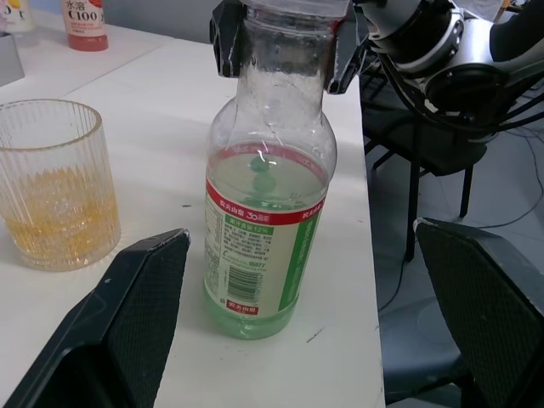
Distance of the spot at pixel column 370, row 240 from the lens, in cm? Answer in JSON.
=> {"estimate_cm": 28.7}
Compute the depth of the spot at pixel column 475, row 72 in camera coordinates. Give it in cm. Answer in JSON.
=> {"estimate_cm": 27.4}
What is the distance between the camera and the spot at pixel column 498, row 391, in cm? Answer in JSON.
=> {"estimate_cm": 6.7}
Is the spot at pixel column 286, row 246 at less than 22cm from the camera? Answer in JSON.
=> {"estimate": true}
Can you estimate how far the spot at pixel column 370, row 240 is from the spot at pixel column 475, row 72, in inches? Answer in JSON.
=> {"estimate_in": 6.5}
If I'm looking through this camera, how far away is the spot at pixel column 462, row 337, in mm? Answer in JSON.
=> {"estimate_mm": 78}
